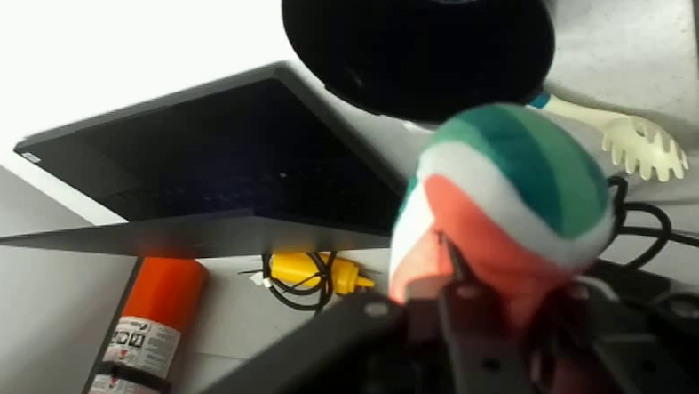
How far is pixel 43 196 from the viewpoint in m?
0.829

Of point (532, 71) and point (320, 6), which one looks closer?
point (532, 71)

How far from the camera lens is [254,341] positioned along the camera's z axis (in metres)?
0.838

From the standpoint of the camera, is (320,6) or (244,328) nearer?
(320,6)

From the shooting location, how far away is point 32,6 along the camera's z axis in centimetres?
45.5

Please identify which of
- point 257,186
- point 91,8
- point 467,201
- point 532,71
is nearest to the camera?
point 467,201

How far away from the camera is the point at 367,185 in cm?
53.1

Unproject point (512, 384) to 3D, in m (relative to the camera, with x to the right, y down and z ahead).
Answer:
(0.023, 0.027, 0.094)

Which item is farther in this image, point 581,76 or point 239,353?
point 239,353

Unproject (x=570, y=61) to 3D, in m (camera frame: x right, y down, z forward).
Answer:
(0.126, -0.077, 0.368)

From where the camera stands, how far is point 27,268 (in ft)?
2.709

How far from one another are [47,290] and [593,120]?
72.4 cm

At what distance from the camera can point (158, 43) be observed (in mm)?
457

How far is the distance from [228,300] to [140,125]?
0.399m

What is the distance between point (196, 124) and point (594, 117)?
29.7cm

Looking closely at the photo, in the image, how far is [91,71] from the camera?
0.513 m

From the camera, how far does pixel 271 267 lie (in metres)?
0.733

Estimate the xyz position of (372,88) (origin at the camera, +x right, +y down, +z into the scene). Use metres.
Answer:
(0.011, -0.053, 0.315)

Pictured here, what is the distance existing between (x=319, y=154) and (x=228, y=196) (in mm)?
148

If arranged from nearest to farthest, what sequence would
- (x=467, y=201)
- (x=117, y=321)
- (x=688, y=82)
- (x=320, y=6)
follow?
(x=467, y=201) → (x=320, y=6) → (x=688, y=82) → (x=117, y=321)

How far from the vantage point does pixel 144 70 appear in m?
0.492

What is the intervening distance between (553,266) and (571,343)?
19 mm

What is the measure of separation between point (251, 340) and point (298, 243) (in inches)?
12.08
